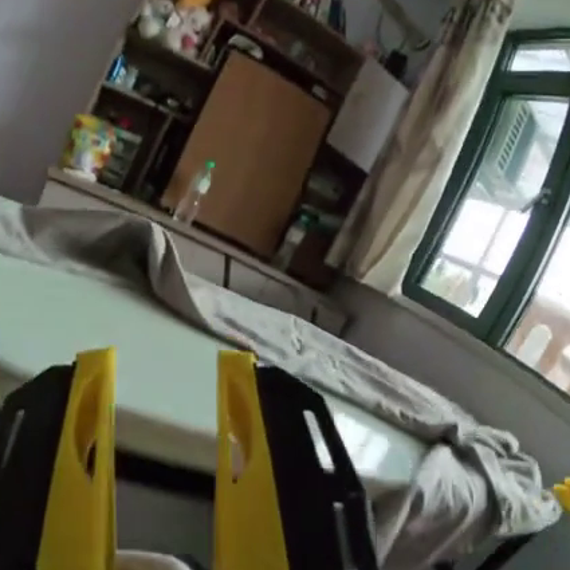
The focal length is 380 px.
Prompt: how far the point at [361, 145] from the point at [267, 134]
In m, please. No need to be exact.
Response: From the point at [361, 145] to the point at [267, 134] it is 0.5 m.

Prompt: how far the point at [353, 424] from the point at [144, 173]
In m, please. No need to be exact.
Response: From the point at [353, 424] to the point at [144, 173] it is 1.4 m.

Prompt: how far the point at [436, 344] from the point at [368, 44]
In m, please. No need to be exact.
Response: From the point at [436, 344] to the point at [368, 44] it is 1.5 m.

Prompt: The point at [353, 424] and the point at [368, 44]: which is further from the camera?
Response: As for the point at [353, 424] and the point at [368, 44], the farther away is the point at [368, 44].

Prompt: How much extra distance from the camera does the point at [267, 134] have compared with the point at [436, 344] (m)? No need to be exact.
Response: The front-to-back separation from the point at [436, 344] back to the point at [267, 134] is 0.2 m.

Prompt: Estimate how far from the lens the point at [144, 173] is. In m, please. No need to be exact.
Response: In camera coordinates, the point at [144, 173] has a depth of 1.5 m.

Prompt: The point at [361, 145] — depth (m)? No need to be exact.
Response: The point at [361, 145] lies at roughly 1.8 m from the camera.

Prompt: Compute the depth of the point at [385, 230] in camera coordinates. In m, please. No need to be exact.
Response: The camera is separated from the point at [385, 230] by 1.5 m.

